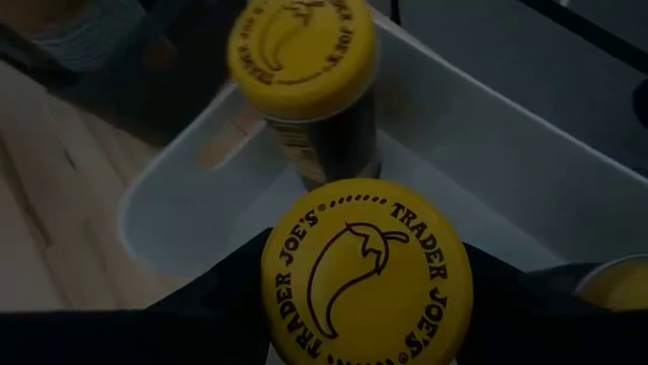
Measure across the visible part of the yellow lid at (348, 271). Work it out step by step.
Physical span ≈ 4.6 cm
Edges: (262, 271), (470, 271)
Span in the image = 470 - 262 = 208 px
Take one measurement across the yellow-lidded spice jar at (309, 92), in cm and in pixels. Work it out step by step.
Physical span ≈ 4.0 cm
Edges: (246, 95), (370, 91)
Span in the image = sqrt((370 - 246)^2 + (95 - 91)^2) = 124 px
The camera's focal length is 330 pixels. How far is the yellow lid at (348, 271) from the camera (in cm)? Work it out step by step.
Distance = focal length * physical span / span in the image = 330 * 4.6 / 208 = 7.3 cm
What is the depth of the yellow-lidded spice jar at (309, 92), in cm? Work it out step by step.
Distance = focal length * physical span / span in the image = 330 * 4.0 / 124 = 10.6 cm
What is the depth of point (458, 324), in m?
0.067
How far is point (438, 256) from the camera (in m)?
0.071
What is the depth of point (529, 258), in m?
0.164
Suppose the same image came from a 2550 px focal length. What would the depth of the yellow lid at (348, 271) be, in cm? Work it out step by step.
Distance = focal length * physical span / span in the image = 2550 * 4.6 / 208 = 56.4 cm
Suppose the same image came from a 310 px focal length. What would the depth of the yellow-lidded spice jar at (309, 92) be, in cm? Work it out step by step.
Distance = focal length * physical span / span in the image = 310 * 4.0 / 124 = 10.0 cm
